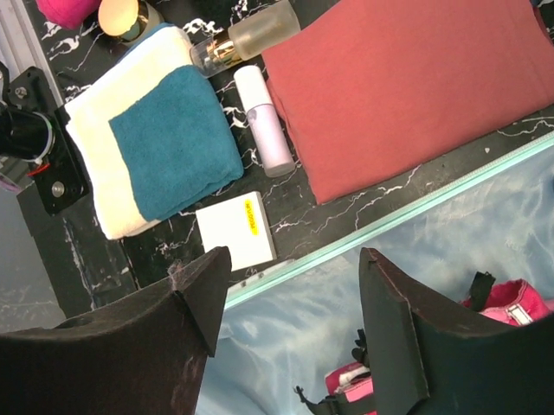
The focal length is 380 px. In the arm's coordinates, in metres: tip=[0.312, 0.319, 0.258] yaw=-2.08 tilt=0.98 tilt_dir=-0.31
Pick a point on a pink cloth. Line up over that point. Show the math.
Pink cloth: pixel (406, 75)
Going straight down, the gripper lands at: (346, 249)
Gap right in the picture ≈ 0.043 m
Gap up in the picture ≈ 0.160 m
Picture right, in the arm's axes = (cos(yaw), sin(yaw)) = (cos(-2.08), sin(-2.08)) = (-0.487, -0.873)
Picture up, in the arm's axes = (-sin(yaw), cos(yaw)) = (0.873, -0.487)
Move = gap right × picture right + gap up × picture up = 0.043 × (-0.487, -0.873) + 0.160 × (0.873, -0.487) = (0.119, -0.115) m
New position = tip + move = (0.312, 0.319) + (0.119, -0.115) = (0.431, 0.204) m
Length of the move = √(0.119² + (-0.115)²) = 0.165 m
Lined up already (within 0.02 m)? 0.165 ≥ 0.02, so no
